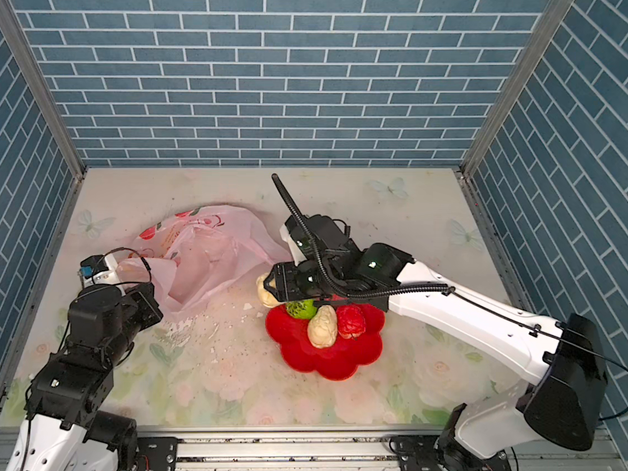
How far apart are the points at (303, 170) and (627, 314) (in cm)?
78.3
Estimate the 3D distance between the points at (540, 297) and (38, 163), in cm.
128.4
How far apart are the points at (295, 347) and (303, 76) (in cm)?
65.0
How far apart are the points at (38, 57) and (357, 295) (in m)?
0.931
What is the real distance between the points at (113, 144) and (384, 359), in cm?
92.8
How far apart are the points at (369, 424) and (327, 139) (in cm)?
73.4
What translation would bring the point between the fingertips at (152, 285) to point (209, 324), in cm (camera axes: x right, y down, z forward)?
8.7, 12.0, 16.2
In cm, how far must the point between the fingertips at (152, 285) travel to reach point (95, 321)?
23.4
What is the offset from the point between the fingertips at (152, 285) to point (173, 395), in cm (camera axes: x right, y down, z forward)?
2.6, 23.6, 6.6
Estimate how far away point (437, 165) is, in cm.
126.9
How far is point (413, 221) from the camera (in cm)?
111.1
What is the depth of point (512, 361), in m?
0.459
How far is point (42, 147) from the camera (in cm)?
107.8
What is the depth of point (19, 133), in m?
0.975
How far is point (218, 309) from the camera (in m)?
0.949
